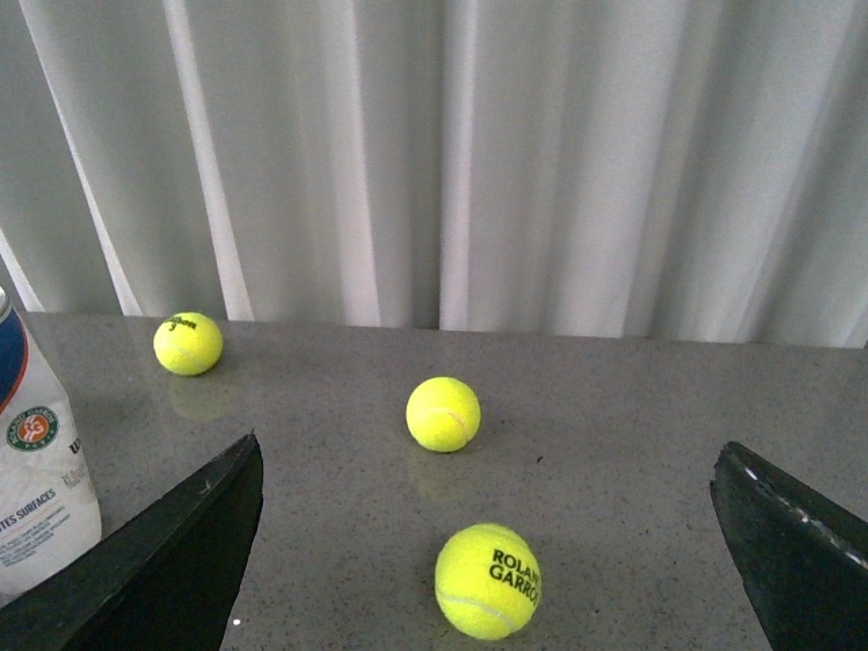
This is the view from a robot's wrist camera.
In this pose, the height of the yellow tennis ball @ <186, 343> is 64 millimetres.
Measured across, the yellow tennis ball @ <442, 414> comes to 67 millimetres.
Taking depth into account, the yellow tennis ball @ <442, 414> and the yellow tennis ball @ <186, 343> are 291 millimetres apart.
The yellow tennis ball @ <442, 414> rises 62 millimetres from the tabletop.
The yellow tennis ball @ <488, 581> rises 65 millimetres from the tabletop.
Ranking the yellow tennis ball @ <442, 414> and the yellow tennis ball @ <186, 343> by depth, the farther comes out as the yellow tennis ball @ <186, 343>.
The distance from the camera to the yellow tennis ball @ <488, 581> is 319 millimetres.
